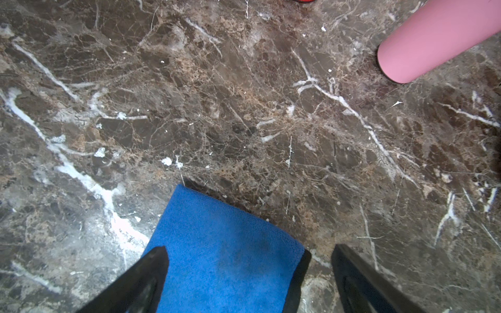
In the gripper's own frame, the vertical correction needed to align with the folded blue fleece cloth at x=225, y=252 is 5.8 centimeters down.
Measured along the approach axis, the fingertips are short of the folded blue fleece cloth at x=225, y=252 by 4.4 centimeters.
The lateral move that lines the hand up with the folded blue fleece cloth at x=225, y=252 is 2.4 centimeters left.
